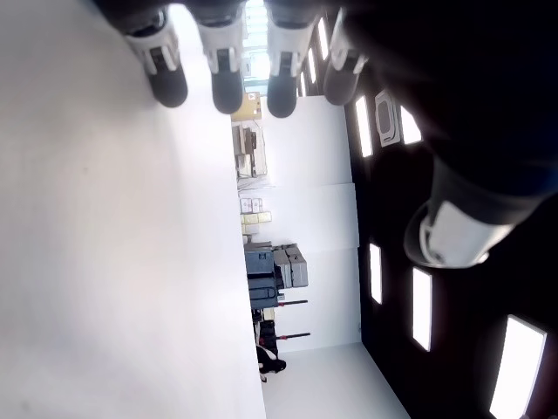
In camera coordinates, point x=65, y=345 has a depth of 7 cm.
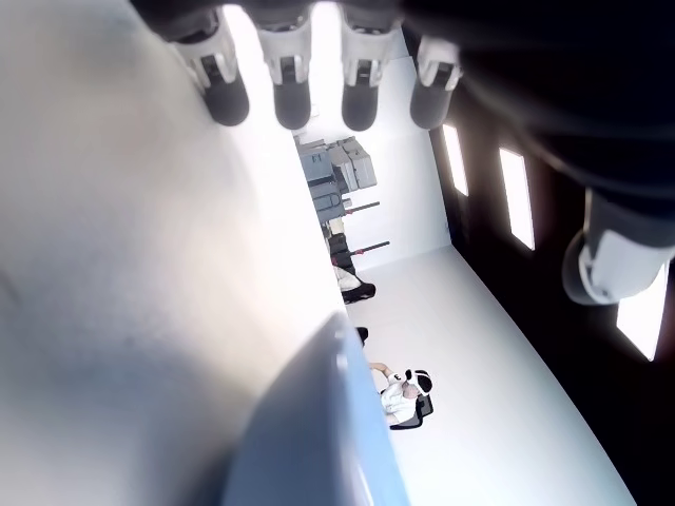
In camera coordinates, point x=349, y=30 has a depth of 12 cm.
